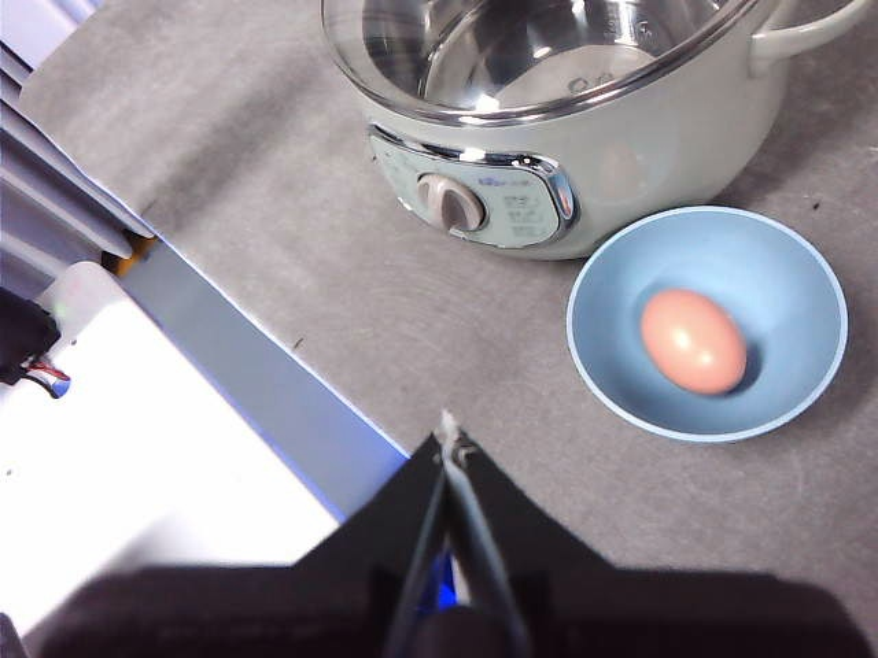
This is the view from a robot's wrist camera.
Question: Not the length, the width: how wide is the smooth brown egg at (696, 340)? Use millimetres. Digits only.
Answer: 58

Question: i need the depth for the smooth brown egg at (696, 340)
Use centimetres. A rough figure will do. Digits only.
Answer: 30

